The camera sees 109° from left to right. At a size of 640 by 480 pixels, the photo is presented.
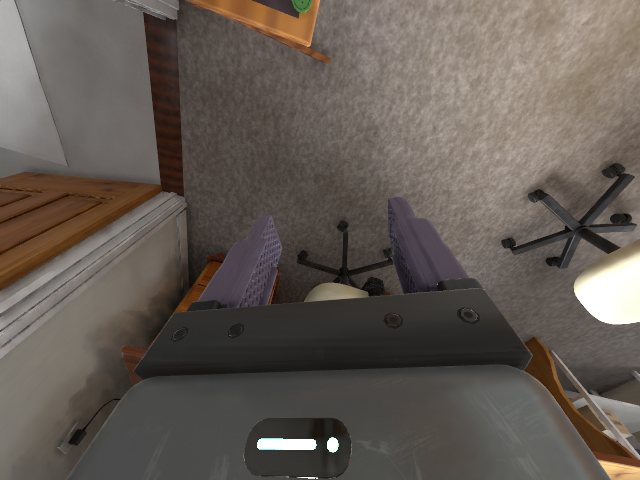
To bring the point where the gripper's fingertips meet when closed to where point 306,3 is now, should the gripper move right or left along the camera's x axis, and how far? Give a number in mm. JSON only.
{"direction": "left", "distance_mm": 26}

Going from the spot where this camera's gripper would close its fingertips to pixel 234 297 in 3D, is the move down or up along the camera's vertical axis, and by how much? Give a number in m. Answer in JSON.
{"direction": "down", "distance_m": 0.033}

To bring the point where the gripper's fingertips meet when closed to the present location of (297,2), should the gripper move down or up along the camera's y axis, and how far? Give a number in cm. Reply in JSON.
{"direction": "up", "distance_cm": 31.3}

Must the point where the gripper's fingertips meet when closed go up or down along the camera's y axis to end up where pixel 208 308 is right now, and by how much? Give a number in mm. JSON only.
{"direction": "down", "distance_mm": 36}

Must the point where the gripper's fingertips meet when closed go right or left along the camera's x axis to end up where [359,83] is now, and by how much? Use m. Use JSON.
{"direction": "right", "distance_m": 0.148}

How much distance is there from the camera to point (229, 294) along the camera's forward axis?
0.306ft

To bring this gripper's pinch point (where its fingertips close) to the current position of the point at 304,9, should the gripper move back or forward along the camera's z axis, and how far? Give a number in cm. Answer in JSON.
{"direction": "forward", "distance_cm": 16.2}

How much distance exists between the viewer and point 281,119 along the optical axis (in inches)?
38.95

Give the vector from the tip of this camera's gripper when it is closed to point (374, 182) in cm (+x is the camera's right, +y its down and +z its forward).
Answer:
(25.9, -27.1, 96.9)

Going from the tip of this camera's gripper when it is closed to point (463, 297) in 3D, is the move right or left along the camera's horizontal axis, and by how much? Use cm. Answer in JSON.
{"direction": "right", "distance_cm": 3.1}

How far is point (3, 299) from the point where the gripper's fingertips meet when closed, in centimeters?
96.8

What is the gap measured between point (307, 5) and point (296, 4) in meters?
0.015

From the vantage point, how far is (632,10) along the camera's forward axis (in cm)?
75.5

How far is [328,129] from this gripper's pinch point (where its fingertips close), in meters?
0.971

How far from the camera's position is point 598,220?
117.0 centimetres

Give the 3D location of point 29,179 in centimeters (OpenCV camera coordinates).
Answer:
(-140.1, -29.2, 110.7)

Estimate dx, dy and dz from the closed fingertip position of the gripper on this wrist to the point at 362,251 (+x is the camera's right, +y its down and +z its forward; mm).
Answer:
(244, 78, 1204)

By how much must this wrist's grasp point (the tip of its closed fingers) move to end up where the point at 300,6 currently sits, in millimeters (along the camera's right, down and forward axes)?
(-34, -310, 161)
